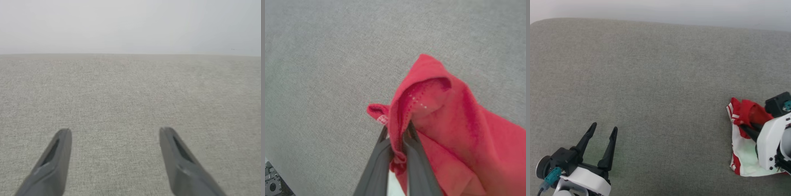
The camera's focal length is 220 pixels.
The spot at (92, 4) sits 54 centimetres from the camera.
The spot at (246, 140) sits 26 centimetres from the camera.
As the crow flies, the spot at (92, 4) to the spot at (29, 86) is 32 centimetres.
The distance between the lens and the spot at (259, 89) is 36 centimetres.
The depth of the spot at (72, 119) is 26 centimetres.
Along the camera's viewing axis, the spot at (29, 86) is 31 centimetres out.
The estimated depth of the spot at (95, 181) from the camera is 20 centimetres.
